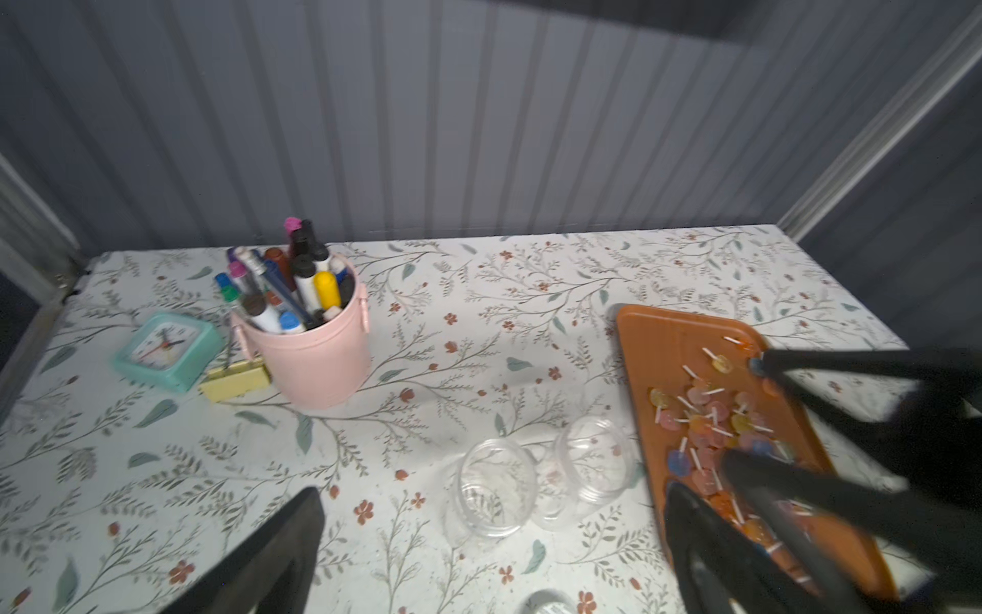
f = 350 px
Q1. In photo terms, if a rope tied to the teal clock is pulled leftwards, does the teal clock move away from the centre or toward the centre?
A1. away from the centre

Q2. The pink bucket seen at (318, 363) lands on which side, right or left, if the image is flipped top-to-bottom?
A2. left

